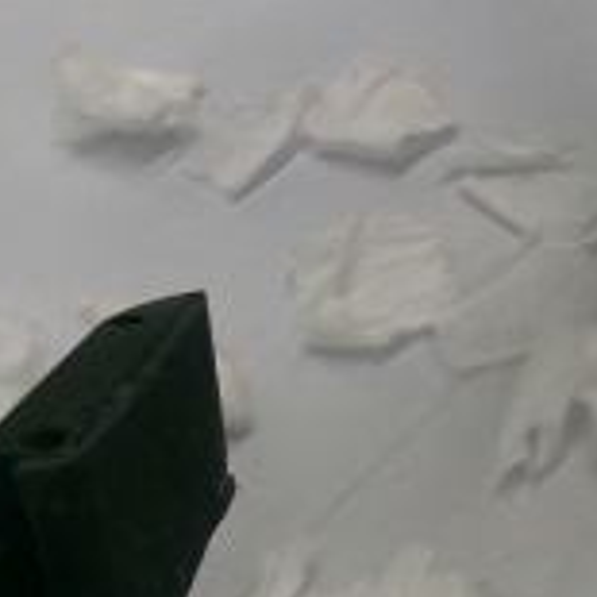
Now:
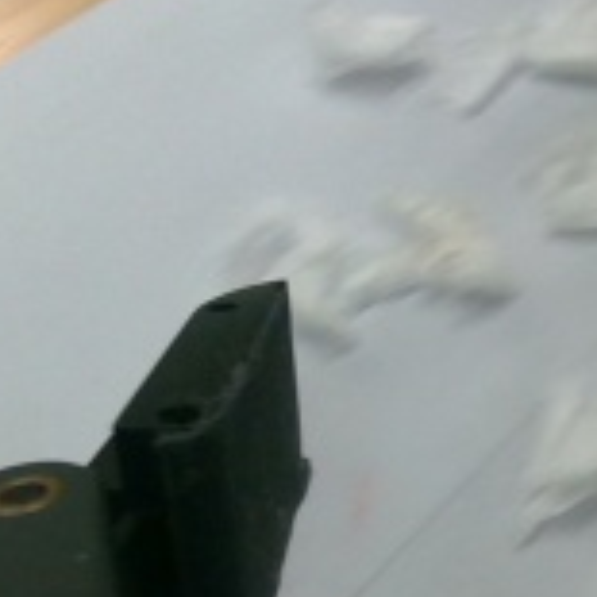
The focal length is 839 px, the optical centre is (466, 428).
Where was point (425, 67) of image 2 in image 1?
[187, 137]
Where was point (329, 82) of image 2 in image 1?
[70, 146]
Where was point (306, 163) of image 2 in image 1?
[25, 245]
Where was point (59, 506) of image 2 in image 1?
on the gripper
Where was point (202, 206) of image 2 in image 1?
out of view
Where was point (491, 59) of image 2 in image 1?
[265, 133]
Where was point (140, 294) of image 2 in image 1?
out of view
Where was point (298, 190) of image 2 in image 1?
[10, 279]
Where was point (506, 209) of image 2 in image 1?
[258, 318]
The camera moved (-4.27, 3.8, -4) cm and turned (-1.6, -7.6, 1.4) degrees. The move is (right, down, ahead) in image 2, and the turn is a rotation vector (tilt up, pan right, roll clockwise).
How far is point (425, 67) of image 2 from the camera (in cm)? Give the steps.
In image 1: (187, 137)
Lens distortion: small
Without the rotation = (187, 137) rotated by (1.6, 7.6, -1.4) degrees = (297, 127)
Disparity in x = 297 − 425 = -128 px
Pixels from centre = 297 − 466 = -169 px
Depth = (focal length × move right − pixels from centre × move ahead) ÷ disparity = (839 × (-4.27) − (-169) × (-4)) ÷ (-128) = (-3582.53 − 676) ÷ (-128) = -4258.53 ÷ (-128) = 33.3 cm
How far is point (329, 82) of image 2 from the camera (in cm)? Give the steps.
In image 1: (70, 146)
Lens distortion: small
Without the rotation = (70, 146) rotated by (1.6, 7.6, -1.4) degrees = (189, 143)
Disparity in x = 189 − 329 = -140 px
Pixels from centre = 189 − 466 = -277 px
Depth = (focal length × move right − pixels from centre × move ahead) ÷ disparity = (839 × (-4.27) − (-277) × (-4)) ÷ (-140) = (-3582.53 − 1108) ÷ (-140) = -4690.53 ÷ (-140) = 33.5 cm
